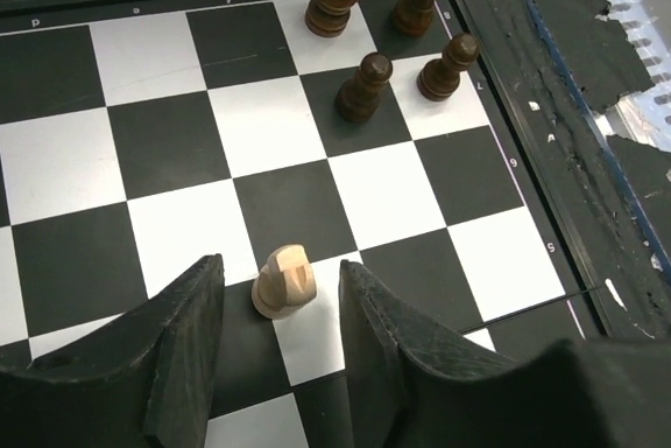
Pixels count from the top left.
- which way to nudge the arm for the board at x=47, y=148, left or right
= left
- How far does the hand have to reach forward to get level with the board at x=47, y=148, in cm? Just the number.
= 4.0
